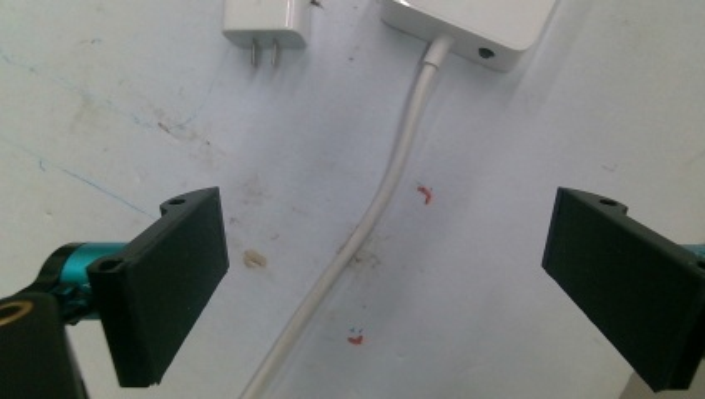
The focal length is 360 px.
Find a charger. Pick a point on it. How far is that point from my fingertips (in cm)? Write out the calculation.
Where the fingertips would meet: pixel (383, 223), depth ≈ 11.4 cm
Charger: pixel (265, 24), depth ≈ 20.1 cm
Forward = object depth - fingertip depth = 20.1 - 11.4 = 8.7 cm
Right of the fingertips ≈ -5.9 cm
Down from the fingertips ≈ -10.6 cm
Distance = √(forward² + right² + down²) = √(8.7² + (-5.9)² + (-10.6)²) = 14.9 cm
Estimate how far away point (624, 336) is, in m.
0.076
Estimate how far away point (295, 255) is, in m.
0.222
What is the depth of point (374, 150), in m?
0.217
